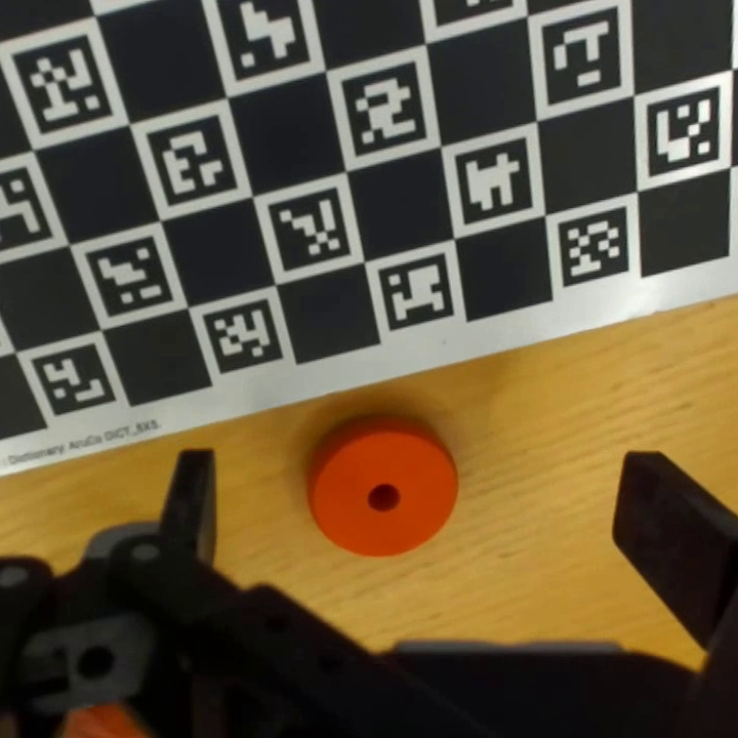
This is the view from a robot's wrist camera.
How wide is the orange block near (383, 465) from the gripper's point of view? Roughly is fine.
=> Maybe 4 centimetres.
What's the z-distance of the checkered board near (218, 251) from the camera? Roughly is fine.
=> Depth: 16 centimetres.
